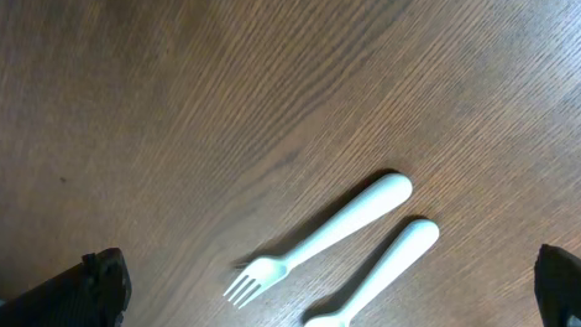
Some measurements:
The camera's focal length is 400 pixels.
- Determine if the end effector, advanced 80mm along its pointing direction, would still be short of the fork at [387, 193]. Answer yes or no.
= yes
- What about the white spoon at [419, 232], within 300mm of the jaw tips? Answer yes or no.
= yes
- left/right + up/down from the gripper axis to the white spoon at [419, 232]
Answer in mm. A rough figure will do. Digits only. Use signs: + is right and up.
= (63, -101)
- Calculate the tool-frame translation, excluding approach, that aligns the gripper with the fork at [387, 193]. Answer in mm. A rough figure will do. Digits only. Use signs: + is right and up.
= (40, -70)
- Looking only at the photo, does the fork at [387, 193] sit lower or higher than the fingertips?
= higher
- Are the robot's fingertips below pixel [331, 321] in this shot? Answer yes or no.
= no
